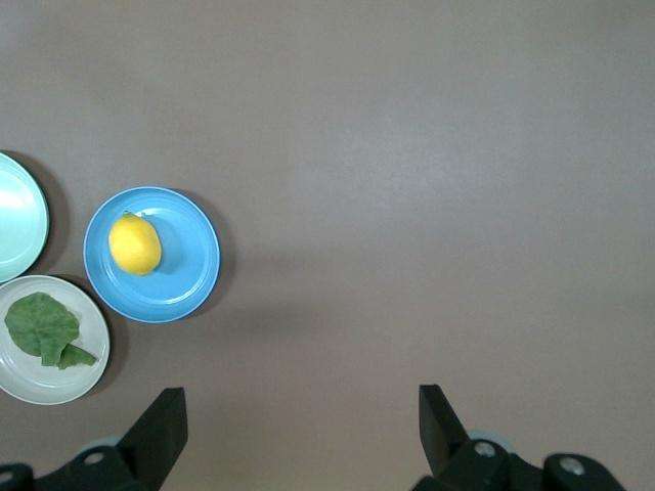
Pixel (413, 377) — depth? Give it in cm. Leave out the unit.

59.8

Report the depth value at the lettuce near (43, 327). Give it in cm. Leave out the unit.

58.0

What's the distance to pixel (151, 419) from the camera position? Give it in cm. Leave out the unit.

12.3

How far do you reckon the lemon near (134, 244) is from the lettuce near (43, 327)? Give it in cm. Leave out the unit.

21.2

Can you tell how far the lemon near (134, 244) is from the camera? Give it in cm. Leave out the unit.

52.4

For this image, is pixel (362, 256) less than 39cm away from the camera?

no

